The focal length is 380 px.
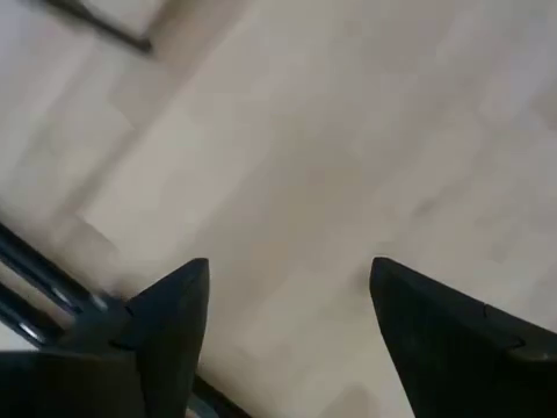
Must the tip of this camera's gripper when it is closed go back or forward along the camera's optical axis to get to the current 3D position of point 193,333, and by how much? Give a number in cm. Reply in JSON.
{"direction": "back", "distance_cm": 2.1}

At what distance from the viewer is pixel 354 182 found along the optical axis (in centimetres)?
35.6

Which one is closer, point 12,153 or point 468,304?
point 468,304

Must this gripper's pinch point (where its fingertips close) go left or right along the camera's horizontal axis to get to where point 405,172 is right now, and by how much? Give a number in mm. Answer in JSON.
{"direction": "right", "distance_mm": 114}

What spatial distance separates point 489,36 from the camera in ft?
1.08

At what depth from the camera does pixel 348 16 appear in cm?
32.2

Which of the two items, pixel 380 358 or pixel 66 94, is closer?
pixel 66 94

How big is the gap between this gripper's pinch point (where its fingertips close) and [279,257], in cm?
26.3

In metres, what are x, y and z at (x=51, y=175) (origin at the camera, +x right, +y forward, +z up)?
(-0.219, 0.347, 0.032)

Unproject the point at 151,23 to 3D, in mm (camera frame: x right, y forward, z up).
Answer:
(-97, 279, 141)

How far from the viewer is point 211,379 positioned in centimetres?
40.3

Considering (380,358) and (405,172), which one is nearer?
(405,172)

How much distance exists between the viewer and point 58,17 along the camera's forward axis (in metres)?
0.31

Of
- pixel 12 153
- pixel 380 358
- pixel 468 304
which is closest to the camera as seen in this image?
pixel 468 304

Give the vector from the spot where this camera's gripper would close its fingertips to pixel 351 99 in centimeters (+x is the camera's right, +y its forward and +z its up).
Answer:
(6.1, 22.9, 11.7)

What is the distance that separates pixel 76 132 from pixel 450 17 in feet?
1.14

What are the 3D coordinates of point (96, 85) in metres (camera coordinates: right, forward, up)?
(-0.164, 0.328, 0.112)

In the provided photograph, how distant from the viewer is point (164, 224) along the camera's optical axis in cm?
36.1

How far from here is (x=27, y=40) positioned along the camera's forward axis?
31.6 cm

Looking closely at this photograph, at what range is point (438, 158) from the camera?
353mm

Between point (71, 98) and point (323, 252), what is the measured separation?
10.89 inches

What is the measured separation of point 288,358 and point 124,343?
0.37 meters

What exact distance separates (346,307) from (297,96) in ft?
0.70

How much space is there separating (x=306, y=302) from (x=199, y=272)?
0.31 meters

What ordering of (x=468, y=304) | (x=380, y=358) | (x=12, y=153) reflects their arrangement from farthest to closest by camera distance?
(x=380, y=358), (x=12, y=153), (x=468, y=304)

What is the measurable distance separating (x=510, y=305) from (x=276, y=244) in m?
0.24

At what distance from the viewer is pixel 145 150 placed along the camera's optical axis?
1.128 ft
